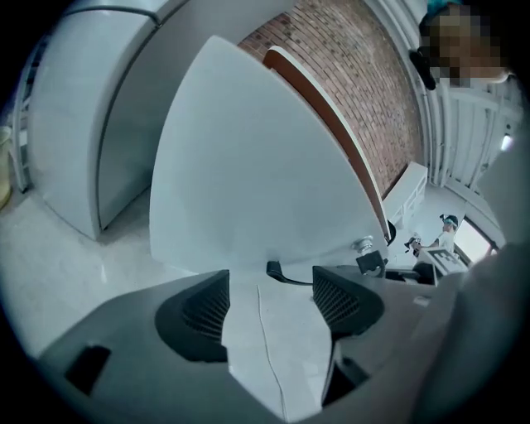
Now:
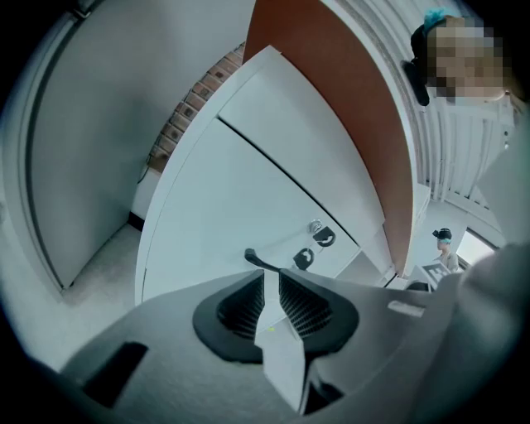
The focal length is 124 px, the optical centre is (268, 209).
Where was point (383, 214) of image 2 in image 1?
[345, 153]
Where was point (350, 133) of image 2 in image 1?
[311, 104]
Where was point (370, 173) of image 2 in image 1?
[327, 124]
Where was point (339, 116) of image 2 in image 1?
[304, 97]
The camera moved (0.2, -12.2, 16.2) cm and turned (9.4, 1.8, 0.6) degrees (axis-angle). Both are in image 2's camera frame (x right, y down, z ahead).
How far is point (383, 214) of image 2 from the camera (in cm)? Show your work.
In image 1: (345, 153)
Lens distortion: too large to triangulate
Depth by eye ≈ 18.3 cm
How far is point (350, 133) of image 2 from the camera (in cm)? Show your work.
In image 1: (311, 104)
Lens distortion: too large to triangulate
Depth by eye ≈ 10.3 cm
